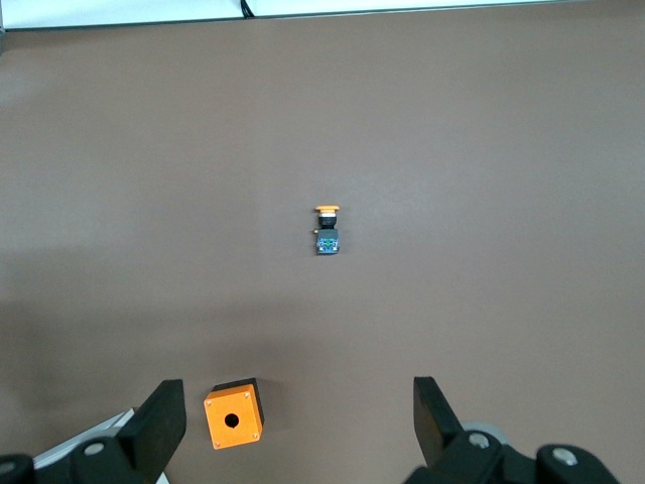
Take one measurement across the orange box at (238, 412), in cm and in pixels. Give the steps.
Physical size: about 8.3 cm
Endpoints: (207, 419), (261, 408)
Size in pixels = sqrt((261 - 207)^2 + (419 - 408)^2) = 55 px
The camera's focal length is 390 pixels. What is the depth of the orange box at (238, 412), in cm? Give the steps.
Distance = focal length * physical size / size in pixels = 390 * 8.3 / 55 = 58.9 cm
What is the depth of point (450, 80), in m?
0.64
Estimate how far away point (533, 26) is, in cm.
64.4
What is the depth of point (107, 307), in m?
0.64
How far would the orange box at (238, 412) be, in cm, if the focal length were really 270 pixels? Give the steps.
Distance = focal length * physical size / size in pixels = 270 * 8.3 / 55 = 40.7 cm
